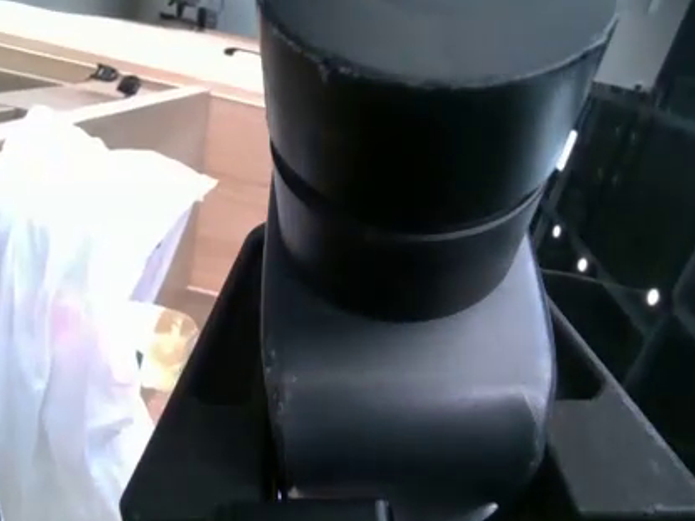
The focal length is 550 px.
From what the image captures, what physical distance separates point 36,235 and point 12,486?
0.175 m

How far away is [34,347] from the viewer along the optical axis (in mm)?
330

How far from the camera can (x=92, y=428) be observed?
330 mm

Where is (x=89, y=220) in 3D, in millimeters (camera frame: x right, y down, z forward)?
(-161, -25, 332)

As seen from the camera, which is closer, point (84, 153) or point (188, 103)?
point (84, 153)

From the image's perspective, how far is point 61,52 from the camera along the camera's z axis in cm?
81.3

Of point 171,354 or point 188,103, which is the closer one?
point 171,354

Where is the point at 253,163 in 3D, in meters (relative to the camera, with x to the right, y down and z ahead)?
(-0.147, -0.151, 0.847)

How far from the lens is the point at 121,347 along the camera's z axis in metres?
0.333

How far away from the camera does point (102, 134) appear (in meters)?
0.492

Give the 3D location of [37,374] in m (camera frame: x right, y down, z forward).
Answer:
(-0.195, 0.072, 0.332)

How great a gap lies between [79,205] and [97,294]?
0.059m

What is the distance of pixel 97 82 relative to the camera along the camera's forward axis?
0.650m

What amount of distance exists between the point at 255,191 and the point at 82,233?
54.0 centimetres

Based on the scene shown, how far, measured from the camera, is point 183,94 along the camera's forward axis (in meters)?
0.704

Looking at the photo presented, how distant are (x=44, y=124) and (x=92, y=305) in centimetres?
12.9

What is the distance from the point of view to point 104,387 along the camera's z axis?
0.327 m

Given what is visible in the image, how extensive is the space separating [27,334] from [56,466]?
89 mm

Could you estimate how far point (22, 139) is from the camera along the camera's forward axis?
0.336 m

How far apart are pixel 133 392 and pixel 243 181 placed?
0.558 meters
